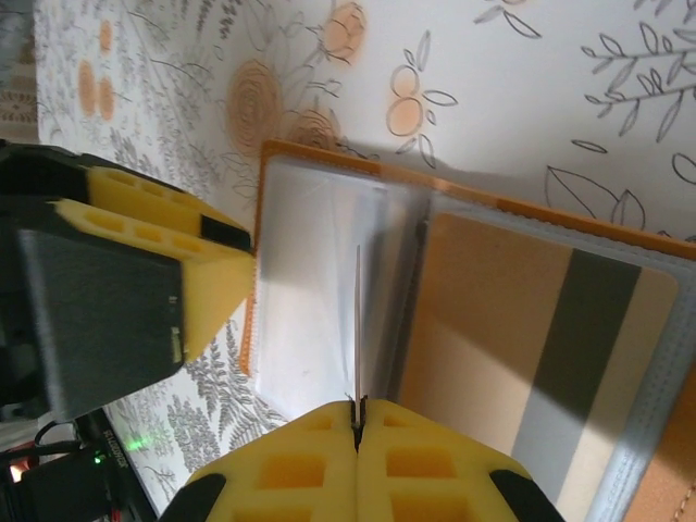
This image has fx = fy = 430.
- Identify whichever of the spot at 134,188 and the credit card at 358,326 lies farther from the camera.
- The spot at 134,188, I'd say.
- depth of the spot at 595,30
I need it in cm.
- Somewhere near 9.1 cm.
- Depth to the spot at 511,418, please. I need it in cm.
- I'd say 10.3 cm.
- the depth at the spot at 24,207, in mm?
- It's 108 mm away.
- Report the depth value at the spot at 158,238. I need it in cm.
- Roughly 12.7 cm from the viewpoint.
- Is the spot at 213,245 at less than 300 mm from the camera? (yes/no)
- Yes
